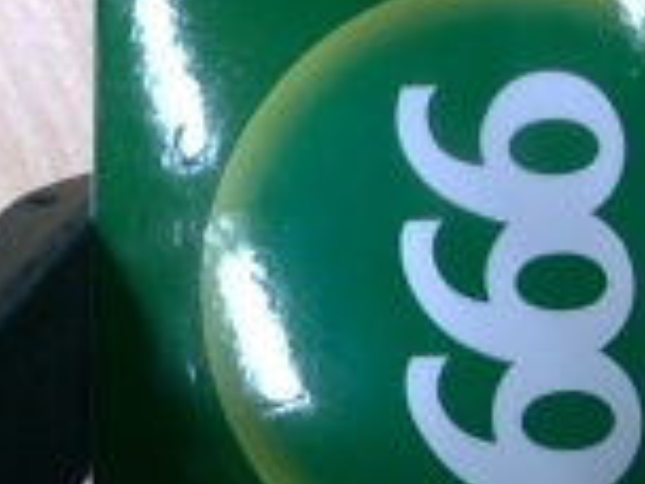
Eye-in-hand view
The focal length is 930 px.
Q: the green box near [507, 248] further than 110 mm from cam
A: No
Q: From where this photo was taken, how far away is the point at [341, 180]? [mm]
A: 81 mm
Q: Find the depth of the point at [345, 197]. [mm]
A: 81 mm
